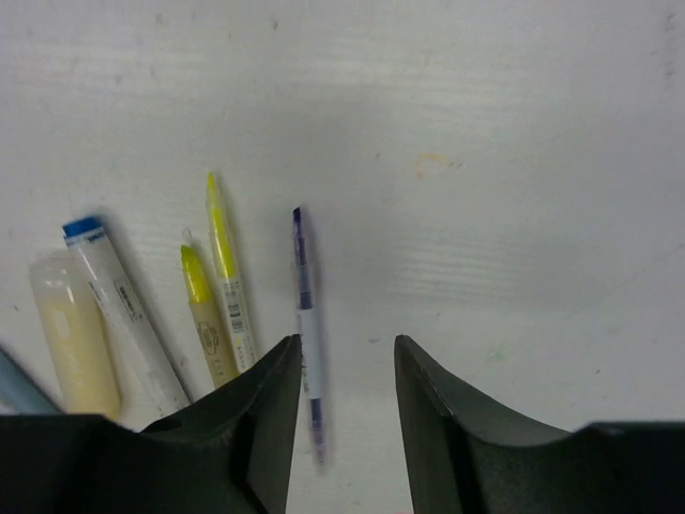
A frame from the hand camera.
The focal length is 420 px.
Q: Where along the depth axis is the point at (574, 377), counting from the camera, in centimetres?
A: 21.4
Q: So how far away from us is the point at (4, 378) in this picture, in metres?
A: 0.200
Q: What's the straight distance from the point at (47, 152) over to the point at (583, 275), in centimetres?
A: 24.3
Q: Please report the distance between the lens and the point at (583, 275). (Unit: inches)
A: 7.7
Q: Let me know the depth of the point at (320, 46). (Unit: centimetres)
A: 16.3
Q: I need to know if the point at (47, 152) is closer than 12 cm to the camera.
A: No.
